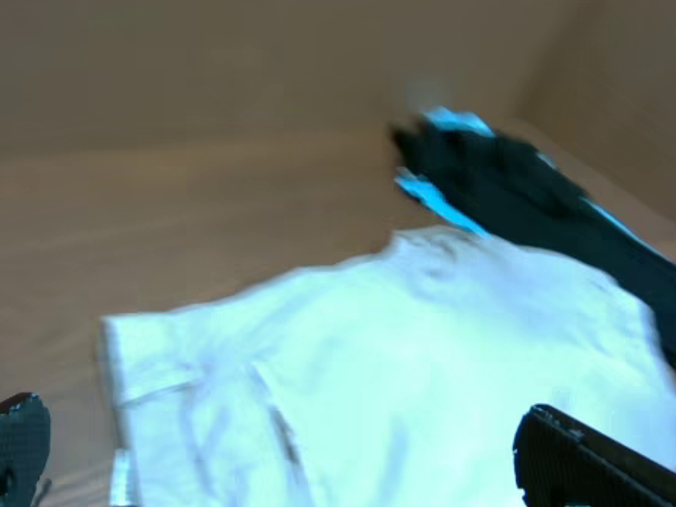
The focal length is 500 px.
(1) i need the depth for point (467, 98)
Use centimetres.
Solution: Around 92.8 centimetres
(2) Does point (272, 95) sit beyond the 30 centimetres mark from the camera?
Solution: Yep
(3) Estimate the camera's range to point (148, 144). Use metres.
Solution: Around 0.585 metres
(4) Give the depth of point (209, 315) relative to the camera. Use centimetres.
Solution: Around 38.1 centimetres
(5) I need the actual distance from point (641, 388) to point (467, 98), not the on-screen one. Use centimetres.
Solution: Around 57.5 centimetres
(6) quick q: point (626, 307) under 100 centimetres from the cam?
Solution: Yep
